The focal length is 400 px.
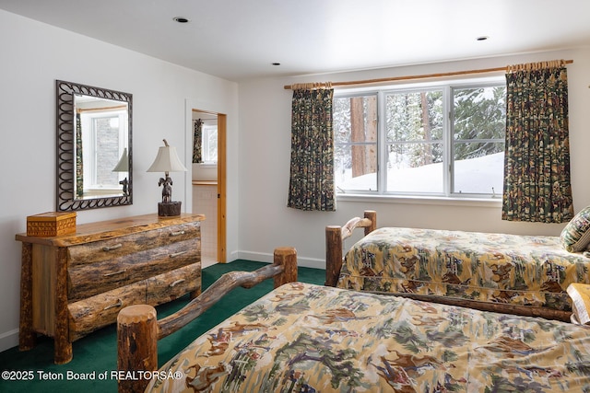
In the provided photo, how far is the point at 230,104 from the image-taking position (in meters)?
5.25

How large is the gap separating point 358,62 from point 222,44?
1524 millimetres

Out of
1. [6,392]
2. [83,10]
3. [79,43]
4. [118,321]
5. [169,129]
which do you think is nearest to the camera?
[118,321]

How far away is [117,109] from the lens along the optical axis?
3670 millimetres

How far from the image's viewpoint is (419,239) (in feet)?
11.0

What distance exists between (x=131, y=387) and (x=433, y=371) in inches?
37.2

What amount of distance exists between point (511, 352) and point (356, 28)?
271 cm

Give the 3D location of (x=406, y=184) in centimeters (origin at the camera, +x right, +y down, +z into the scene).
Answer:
(131, -14, 470)

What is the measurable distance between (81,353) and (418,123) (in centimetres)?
396

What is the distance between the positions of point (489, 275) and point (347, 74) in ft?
9.60

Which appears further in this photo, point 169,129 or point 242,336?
point 169,129

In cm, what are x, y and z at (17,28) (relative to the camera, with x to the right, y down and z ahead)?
(-202, -122, 290)

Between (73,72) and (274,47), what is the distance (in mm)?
1758

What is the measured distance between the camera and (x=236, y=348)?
133 centimetres

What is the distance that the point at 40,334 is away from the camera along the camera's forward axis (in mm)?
2939

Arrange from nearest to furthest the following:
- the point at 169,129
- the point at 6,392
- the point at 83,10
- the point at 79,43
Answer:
the point at 6,392
the point at 83,10
the point at 79,43
the point at 169,129

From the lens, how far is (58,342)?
2625 mm

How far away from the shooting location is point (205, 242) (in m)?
5.66

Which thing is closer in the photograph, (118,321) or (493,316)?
(118,321)

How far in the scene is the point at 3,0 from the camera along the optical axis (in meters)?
2.65

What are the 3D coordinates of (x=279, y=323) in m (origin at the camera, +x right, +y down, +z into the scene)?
(-0.06, 0.50, 1.56)

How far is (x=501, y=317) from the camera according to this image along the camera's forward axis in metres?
1.66
